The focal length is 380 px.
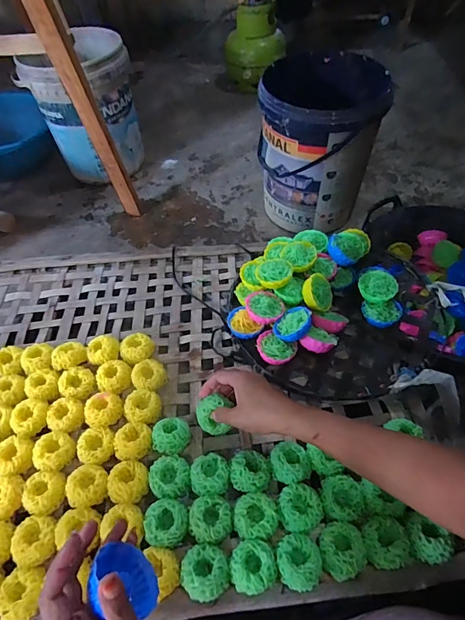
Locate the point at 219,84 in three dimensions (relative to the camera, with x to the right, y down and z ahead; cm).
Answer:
(-6.0, -101.0, 169.5)

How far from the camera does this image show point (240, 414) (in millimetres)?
449

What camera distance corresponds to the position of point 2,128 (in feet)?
4.472

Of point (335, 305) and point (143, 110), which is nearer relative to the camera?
point (335, 305)

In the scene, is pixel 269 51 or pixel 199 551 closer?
pixel 199 551

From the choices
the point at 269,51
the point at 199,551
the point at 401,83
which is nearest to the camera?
the point at 199,551

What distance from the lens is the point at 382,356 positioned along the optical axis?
598 mm

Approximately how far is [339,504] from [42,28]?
103.7 cm

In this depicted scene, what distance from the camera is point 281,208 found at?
1.061 m

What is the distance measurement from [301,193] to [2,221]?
0.885m

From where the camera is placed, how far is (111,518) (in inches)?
17.70

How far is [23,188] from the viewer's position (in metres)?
1.325

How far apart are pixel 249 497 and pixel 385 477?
0.160 m

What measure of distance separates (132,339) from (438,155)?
1211 millimetres

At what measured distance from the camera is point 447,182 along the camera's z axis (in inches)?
46.68

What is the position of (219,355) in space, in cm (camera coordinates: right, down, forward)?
(-2.1, 7.4, 61.7)

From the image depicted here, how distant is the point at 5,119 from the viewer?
4.430 ft

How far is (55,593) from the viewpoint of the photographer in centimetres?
27.9

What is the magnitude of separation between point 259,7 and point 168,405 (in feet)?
5.245

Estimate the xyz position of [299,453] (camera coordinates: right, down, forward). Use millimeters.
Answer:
(86, 186, 490)

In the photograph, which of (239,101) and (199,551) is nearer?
(199,551)

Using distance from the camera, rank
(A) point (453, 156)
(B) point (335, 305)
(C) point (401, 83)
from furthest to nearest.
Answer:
1. (C) point (401, 83)
2. (A) point (453, 156)
3. (B) point (335, 305)

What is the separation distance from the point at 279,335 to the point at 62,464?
348 millimetres
